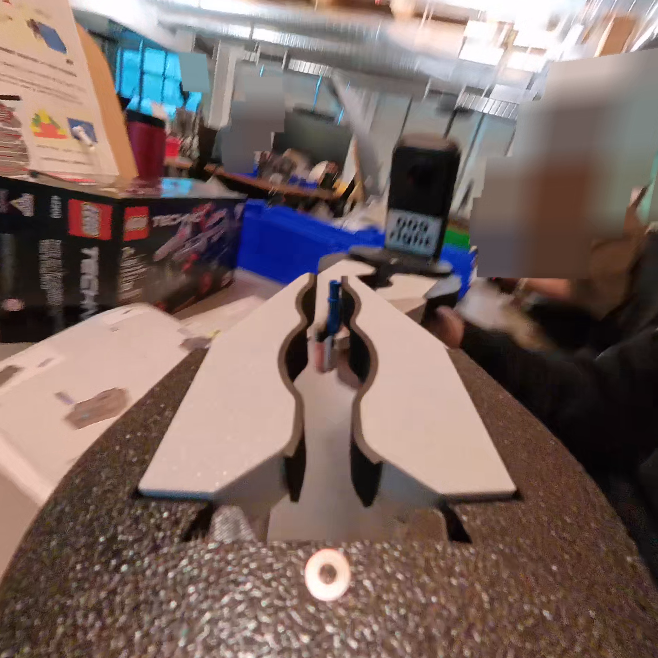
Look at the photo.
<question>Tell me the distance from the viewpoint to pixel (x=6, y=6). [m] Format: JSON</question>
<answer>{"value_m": 0.366}</answer>
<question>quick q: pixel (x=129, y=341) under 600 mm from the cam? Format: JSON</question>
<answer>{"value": true}</answer>
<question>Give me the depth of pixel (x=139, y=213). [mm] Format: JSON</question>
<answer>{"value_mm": 339}</answer>
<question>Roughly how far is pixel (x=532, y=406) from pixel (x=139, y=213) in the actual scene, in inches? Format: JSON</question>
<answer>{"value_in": 16.1}</answer>
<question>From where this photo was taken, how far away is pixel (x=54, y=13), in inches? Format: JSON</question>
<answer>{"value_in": 16.1}</answer>
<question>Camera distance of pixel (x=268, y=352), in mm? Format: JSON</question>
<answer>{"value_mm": 96}</answer>
